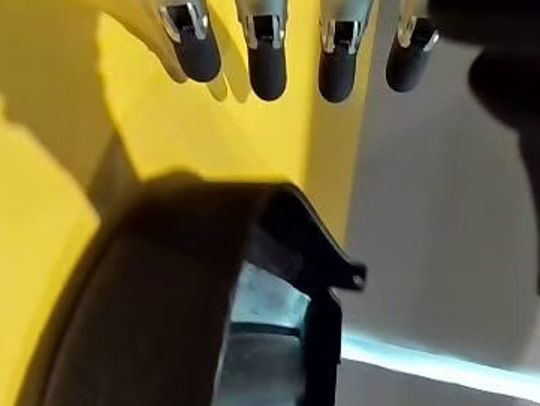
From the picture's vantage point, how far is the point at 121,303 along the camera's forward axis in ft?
0.437

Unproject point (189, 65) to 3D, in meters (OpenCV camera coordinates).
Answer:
(-0.023, -0.040, 0.145)

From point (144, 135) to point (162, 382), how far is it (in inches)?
3.48

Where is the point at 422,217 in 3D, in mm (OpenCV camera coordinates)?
(219, 22, 657)

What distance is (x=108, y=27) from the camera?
5.36 inches

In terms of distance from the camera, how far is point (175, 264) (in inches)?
5.34

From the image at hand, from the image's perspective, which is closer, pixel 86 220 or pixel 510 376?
pixel 86 220

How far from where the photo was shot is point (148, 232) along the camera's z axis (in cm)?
14.9

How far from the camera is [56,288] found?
0.450 feet

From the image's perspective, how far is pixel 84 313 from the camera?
136 mm

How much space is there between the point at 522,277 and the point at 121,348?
60.8 centimetres

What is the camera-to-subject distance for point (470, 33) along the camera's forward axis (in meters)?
0.061

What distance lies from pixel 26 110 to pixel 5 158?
0.013m

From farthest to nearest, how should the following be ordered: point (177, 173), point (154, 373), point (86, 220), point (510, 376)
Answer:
point (510, 376), point (177, 173), point (86, 220), point (154, 373)

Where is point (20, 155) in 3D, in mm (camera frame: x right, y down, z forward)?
(-64, -12, 128)

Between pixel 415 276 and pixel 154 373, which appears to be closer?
pixel 154 373

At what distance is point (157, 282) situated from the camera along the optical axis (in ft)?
0.436

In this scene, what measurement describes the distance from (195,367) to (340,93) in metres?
0.103

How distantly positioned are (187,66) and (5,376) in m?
0.100

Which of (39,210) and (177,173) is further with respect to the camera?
(177,173)

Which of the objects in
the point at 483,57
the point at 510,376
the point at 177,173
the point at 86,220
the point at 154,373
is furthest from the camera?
the point at 510,376

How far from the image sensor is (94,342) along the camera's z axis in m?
0.130
